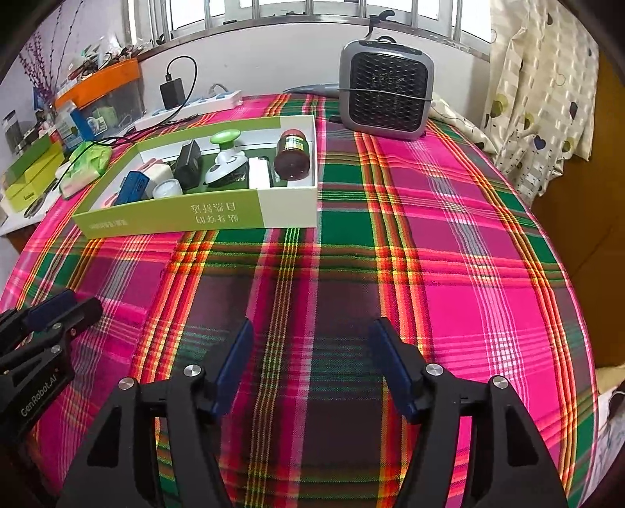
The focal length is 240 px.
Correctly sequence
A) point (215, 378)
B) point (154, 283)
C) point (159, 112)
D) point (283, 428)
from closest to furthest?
1. point (215, 378)
2. point (283, 428)
3. point (154, 283)
4. point (159, 112)

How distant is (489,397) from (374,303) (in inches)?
3.33

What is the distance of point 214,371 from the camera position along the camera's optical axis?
2.82 inches

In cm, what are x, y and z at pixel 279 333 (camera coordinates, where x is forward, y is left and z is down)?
(12.3, 1.6, 3.7)

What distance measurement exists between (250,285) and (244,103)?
0.445m

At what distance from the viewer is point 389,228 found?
17.0 cm

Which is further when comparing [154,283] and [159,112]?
[159,112]

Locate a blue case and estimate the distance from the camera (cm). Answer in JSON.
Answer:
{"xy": [131, 188], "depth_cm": 16.4}

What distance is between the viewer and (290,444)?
0.087 metres

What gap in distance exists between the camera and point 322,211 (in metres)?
0.180

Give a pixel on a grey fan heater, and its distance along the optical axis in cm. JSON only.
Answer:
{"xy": [387, 94], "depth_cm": 22.5}

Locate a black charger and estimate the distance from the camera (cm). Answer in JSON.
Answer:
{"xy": [188, 162], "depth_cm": 18.6}

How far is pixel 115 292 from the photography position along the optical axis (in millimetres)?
136

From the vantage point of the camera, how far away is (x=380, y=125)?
10.13 inches

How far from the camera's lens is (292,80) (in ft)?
1.691

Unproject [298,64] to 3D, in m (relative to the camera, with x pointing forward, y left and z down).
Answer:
(0.478, 0.034, -0.526)

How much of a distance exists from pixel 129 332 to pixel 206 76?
70.9 cm

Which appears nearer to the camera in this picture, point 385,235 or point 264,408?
point 264,408

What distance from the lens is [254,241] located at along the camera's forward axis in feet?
0.533

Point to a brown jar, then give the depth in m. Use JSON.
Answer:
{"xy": [293, 154], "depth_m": 0.183}

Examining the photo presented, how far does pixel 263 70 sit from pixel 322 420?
727 millimetres
